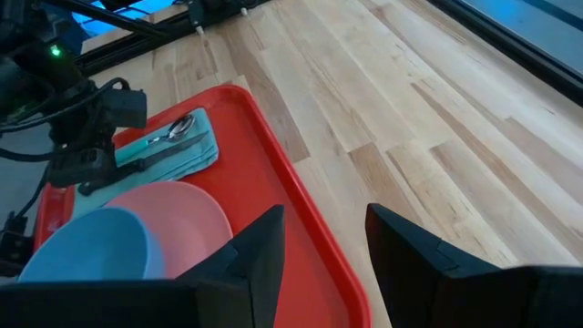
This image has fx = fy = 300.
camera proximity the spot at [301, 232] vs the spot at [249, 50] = the spot at [301, 232]
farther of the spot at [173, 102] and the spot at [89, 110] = the spot at [173, 102]
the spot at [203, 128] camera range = 18.0 in
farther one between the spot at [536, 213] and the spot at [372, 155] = the spot at [372, 155]
